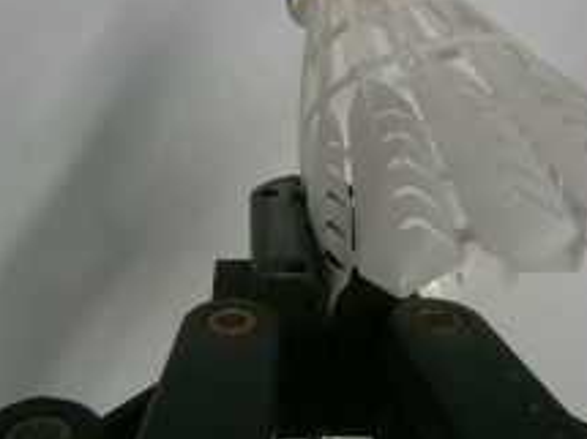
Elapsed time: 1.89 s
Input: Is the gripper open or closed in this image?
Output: Closed or nearly closed
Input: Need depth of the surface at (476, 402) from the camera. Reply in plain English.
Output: It's roughly 2.5 inches from the lens.
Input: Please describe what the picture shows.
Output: The picture shows a dark robotic gripper with a translucent white shuttlecock at its fingers, against a plain pale grey background.
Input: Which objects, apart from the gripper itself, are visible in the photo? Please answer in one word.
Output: Shuttlecock
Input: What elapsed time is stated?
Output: The stated elapsed time is 1.89 s.
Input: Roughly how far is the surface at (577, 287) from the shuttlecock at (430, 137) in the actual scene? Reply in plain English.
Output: Straight line: 6.3 inches.
